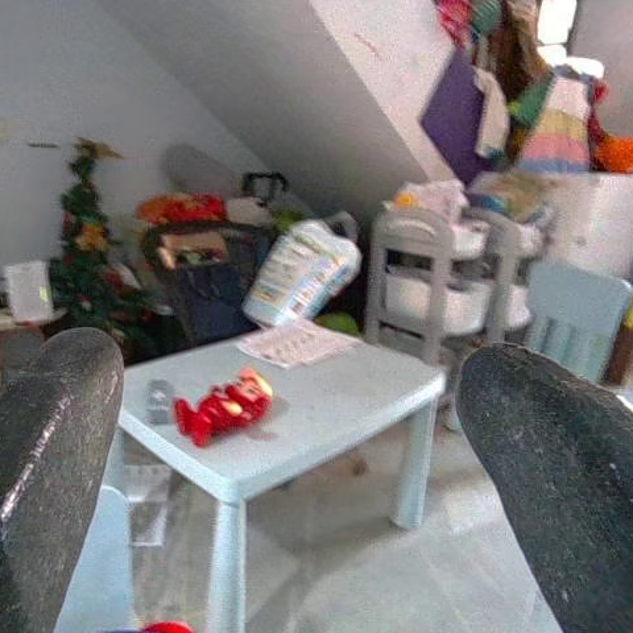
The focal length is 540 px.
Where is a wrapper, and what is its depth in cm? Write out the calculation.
Position in the image: (222, 406)
Edge pixels: (178, 429), (271, 388)
Apparent size = sqrt((271 - 178)**2 + (429 - 388)**2) = 102 px
Physical size ~ 18.6 cm
Distance = focal length * physical size / apparent size = 540 * 18.6 / 102 = 98.5 cm
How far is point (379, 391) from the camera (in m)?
1.15
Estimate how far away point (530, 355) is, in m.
0.09
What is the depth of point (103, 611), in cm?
58.2
